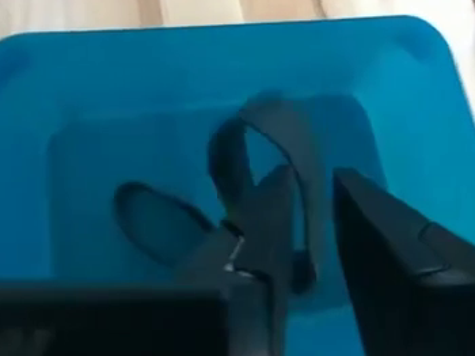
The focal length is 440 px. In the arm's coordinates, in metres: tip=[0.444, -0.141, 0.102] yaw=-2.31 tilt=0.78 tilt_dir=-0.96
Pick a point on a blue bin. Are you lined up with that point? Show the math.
Blue bin: at (10, 89)
Going straight down, the gripper lands at: (253, 240)
Error right in the image ≈ -0.098 m
Error up in the image ≈ 0.043 m
Image right, in the arm's axes = (cos(yaw), sin(yaw)) = (cos(-2.31), sin(-2.31)) = (-0.674, -0.739)
Image up, in the arm's axes = (-sin(yaw), cos(yaw)) = (0.739, -0.674)
Move = error right * image right + error up * image up = -0.098 * (-0.674, -0.739) + 0.043 * (0.739, -0.674) = (0.098, 0.043) m
Goal = tip + move = (0.444, -0.141) + (0.098, 0.043) = (0.542, -0.098) m
Length of the move = sqrt(0.098^2 + 0.043^2) = 0.107 m
Lined up (within 0.02 m)? 0.107 >= 0.02, so no
